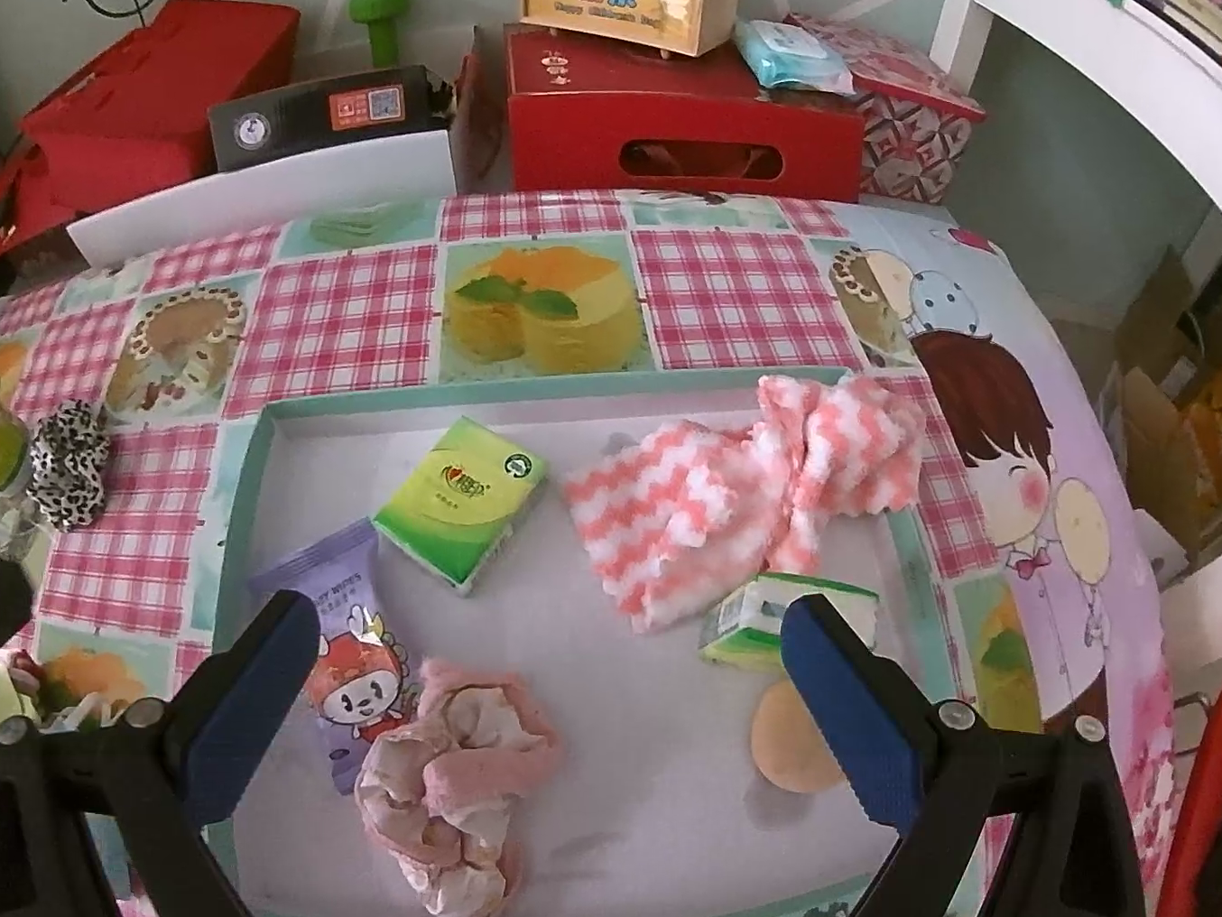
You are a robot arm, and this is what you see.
Query: From the camera's view, which way should the green tissue pack at (459, 505) not be slid if it is meant to get closer to the round beige puff sideways: right or left?
Result: Left
Query: From the camera's view, which of the two is not the rightmost: the round beige puff or the green tissue pack at (459, 505)?
Result: The green tissue pack
Query: Would it be false to say the small green-white pack at (753, 623) is to the left of the purple wipes packet at (347, 654) from the camera's view?
Result: Yes
